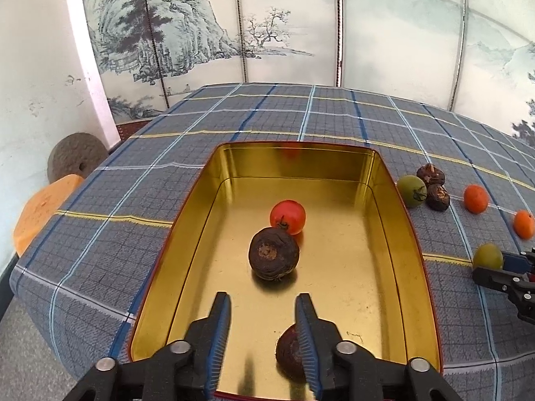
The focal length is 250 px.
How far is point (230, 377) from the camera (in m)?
0.15
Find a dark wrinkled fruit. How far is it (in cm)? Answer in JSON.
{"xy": [289, 351], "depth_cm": 13.7}
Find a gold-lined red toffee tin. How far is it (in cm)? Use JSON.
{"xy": [402, 218], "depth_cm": 17.6}
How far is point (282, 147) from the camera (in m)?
0.26
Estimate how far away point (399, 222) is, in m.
0.18
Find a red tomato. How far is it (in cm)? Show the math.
Pixel: (289, 216)
Edges: (272, 208), (305, 223)
Size in pixels = √((305 − 272)² + (223 − 208)²) = 36 px
Actual size ≈ 3.1 cm
Depth = focal length × actual size ÷ size in pixels = 250 × 3.1 ÷ 36 = 21.5 cm
